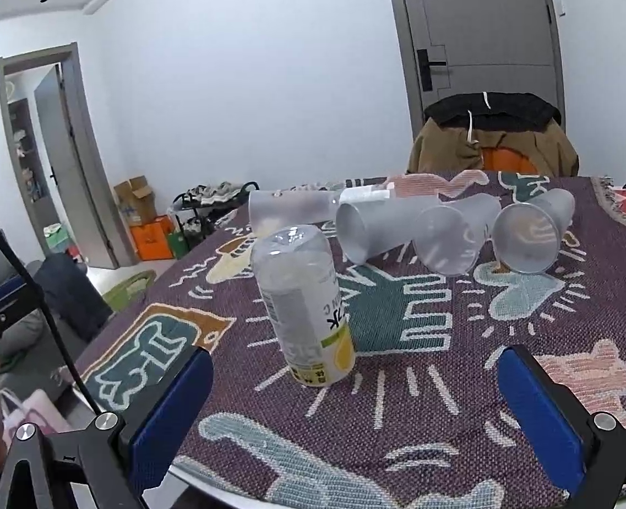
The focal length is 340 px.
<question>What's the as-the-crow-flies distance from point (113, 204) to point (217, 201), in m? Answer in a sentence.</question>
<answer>The direct distance between point (113, 204) and point (217, 201) works out to 1.27 meters.</answer>
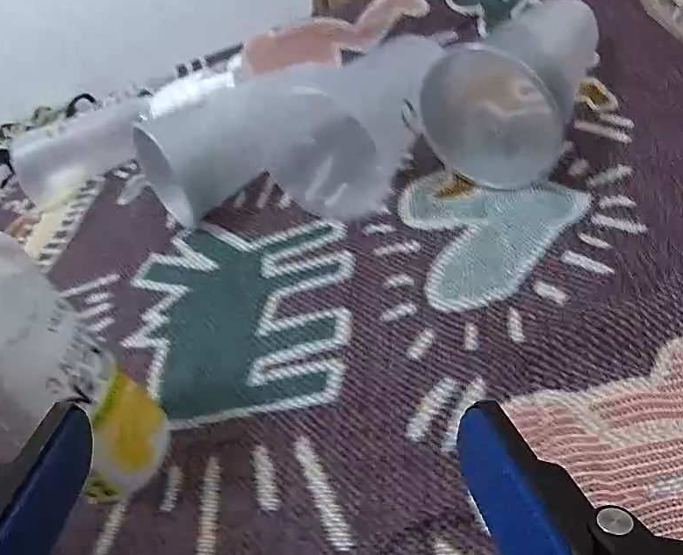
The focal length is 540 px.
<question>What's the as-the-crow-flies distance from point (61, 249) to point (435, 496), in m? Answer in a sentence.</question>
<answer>The direct distance between point (61, 249) and point (435, 496) works out to 0.39 meters.</answer>
